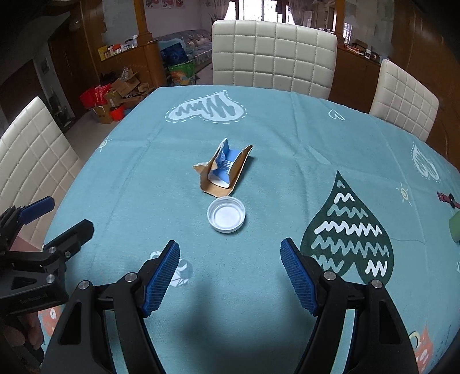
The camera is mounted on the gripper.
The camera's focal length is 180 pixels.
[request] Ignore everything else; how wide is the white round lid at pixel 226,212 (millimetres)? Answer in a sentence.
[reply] The true width of the white round lid at pixel 226,212 is 41 millimetres.
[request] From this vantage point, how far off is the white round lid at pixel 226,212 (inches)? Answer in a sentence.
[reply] The white round lid at pixel 226,212 appears at a camera distance of 7.5 inches.
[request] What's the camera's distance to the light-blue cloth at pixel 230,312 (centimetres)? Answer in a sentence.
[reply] The camera sees the light-blue cloth at pixel 230,312 at a depth of 13.9 centimetres.
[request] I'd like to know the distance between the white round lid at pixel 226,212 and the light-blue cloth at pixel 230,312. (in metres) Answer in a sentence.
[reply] Going straight from the white round lid at pixel 226,212 to the light-blue cloth at pixel 230,312 covers 0.105 metres.
